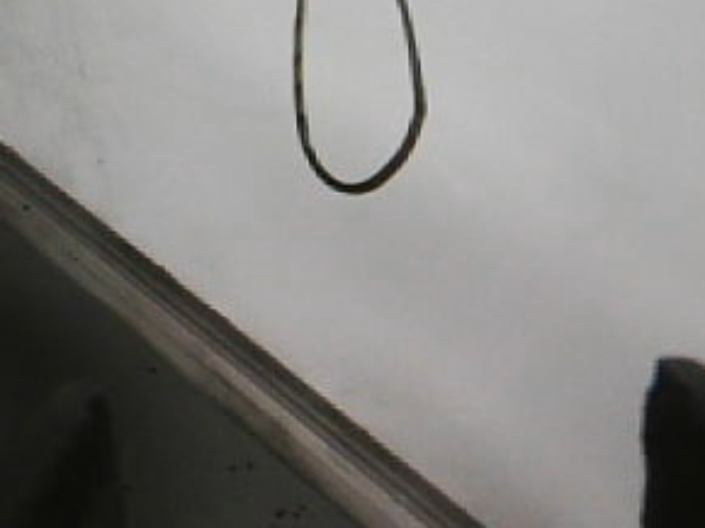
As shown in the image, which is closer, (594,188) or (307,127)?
(594,188)

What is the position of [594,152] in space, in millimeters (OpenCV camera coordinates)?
(44, -20, 212)

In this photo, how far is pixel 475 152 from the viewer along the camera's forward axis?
22.9 cm

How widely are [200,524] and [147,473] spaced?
0.265ft

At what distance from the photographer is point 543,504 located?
24.5cm

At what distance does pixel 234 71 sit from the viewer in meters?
0.263

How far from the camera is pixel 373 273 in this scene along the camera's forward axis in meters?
0.254

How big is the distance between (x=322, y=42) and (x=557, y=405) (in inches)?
3.43

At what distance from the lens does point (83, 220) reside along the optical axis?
1.022 ft

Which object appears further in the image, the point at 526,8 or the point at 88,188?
the point at 88,188

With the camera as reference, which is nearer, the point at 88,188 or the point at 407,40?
the point at 407,40

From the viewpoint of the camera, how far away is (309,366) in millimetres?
275

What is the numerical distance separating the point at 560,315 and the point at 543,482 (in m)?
0.037

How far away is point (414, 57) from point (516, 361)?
0.063 meters

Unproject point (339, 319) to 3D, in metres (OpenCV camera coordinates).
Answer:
(-0.003, 0.012, 0.265)

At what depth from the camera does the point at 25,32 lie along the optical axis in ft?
1.002

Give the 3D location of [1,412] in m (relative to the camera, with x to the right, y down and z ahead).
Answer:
(-0.380, 0.158, 1.328)

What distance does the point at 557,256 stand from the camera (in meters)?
0.224

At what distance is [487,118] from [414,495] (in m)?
0.087

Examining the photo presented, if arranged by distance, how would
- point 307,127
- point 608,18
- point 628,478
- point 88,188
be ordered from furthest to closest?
point 88,188
point 307,127
point 628,478
point 608,18

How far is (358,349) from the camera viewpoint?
0.864 feet

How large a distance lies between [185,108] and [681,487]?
7.56 inches

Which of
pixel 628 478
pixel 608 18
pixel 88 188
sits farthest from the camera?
pixel 88 188
